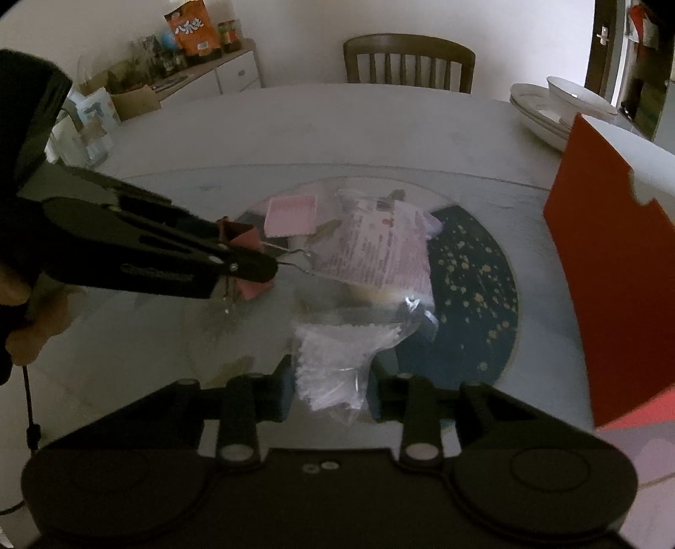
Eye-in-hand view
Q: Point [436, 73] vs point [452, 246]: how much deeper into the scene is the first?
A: 64.7 cm
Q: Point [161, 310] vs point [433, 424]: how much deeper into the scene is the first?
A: 15.9 cm
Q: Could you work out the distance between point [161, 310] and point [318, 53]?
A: 118.3 cm
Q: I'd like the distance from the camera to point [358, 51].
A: 87.5 cm
